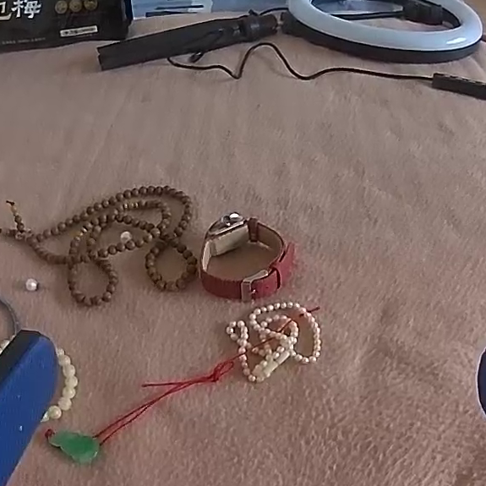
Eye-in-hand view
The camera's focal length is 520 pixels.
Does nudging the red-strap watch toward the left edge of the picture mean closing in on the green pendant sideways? Yes
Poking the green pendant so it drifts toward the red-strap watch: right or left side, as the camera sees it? Left
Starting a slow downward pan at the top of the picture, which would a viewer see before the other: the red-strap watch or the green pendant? The red-strap watch
